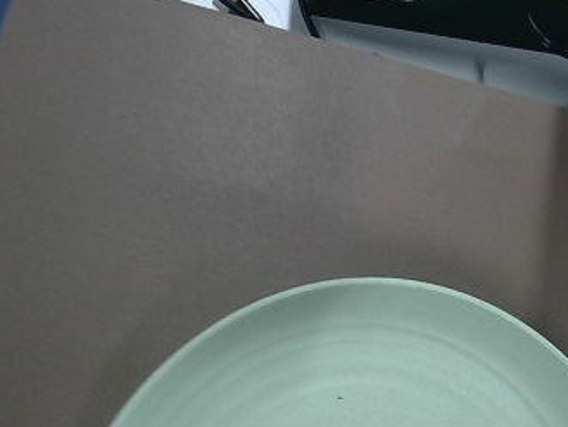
The estimated depth of pixel x=339, y=165 from the camera is 34 cm.
Pixel x=498, y=301 sits 35 cm from the camera.
The distance from the camera to pixel x=94, y=11 is 33 cm.
